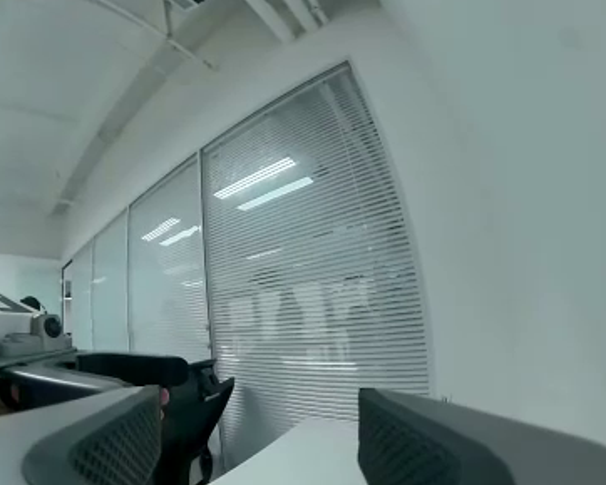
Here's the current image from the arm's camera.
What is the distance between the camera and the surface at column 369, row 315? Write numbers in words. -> Nine hundred eighty-five millimetres
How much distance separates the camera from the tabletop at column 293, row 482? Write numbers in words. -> Five hundred twenty-seven millimetres
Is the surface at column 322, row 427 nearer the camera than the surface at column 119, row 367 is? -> Nope
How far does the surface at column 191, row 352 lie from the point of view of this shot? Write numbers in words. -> One thousand three hundred ninety-one millimetres
